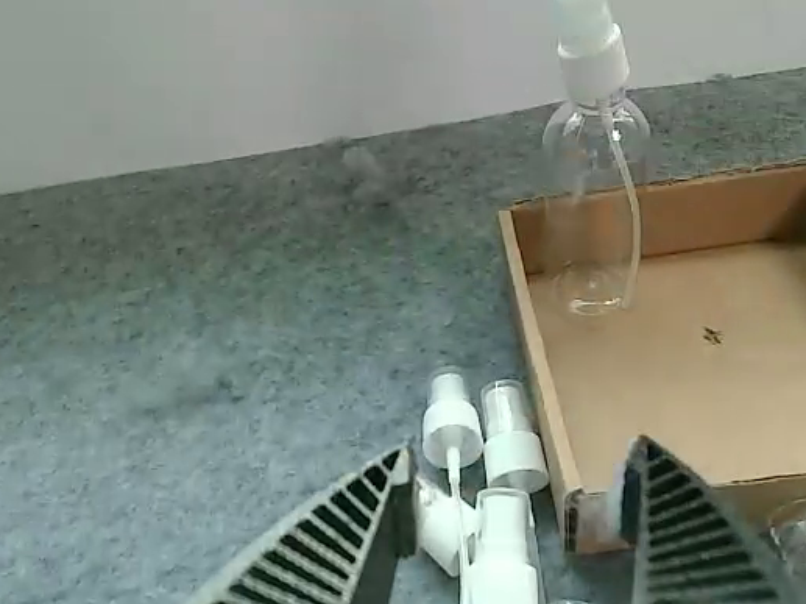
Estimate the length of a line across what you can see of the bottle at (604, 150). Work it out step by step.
Physical span ≈ 4.1 cm
Edges: (543, 150), (647, 150)
Apparent span = 647 - 543 = 104 px
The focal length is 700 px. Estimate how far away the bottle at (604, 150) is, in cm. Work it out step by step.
Distance from the camera = focal length * physical span / apparent span = 700 * 4.1 / 104 = 27.6 cm
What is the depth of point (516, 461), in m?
0.250
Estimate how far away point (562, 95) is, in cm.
43.8
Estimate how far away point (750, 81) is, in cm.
43.8
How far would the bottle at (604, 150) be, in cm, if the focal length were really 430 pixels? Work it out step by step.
Distance from the camera = focal length * physical span / apparent span = 430 * 4.1 / 104 = 17.0 cm
